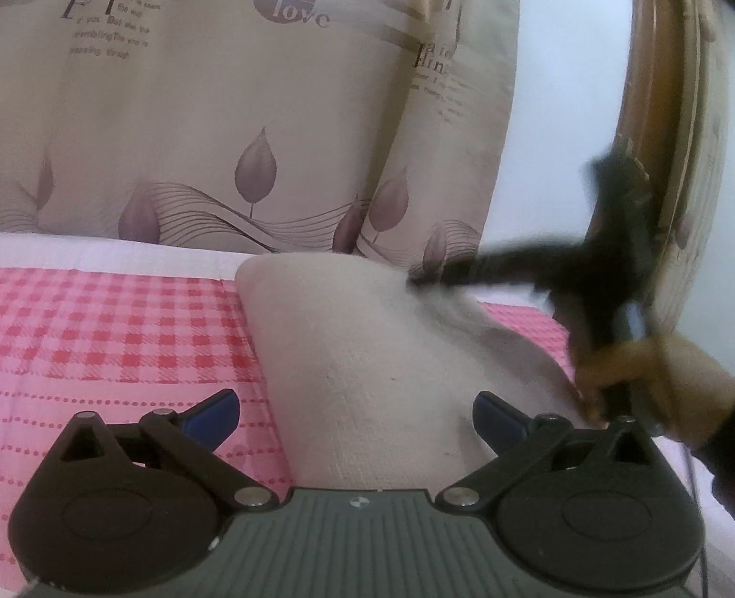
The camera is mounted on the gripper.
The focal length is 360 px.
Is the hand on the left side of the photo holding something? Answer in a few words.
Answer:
The hand is on the right, holding a black device.
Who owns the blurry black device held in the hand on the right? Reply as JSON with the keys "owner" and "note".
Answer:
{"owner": null, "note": "The photo doesn't show who owns it."}
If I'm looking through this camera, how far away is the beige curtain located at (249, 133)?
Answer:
I'd estimate 36.9 centimeters.
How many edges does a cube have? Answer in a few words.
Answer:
Twelve edges.
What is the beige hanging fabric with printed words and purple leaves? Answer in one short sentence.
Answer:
It is a curtain.
